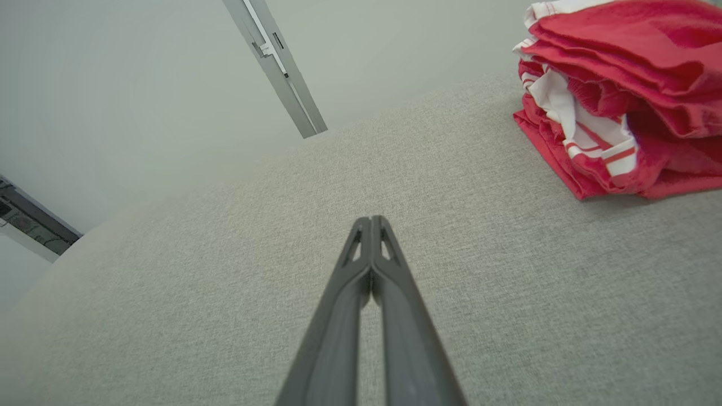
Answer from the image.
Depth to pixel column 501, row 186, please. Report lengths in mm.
about 225 millimeters
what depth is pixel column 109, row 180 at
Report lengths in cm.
about 86.7 centimeters
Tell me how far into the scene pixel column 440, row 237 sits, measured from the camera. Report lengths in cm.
about 21.2 centimeters
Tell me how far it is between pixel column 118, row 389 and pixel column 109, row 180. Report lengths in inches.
about 35.7 inches
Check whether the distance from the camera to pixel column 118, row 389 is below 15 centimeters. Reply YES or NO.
NO
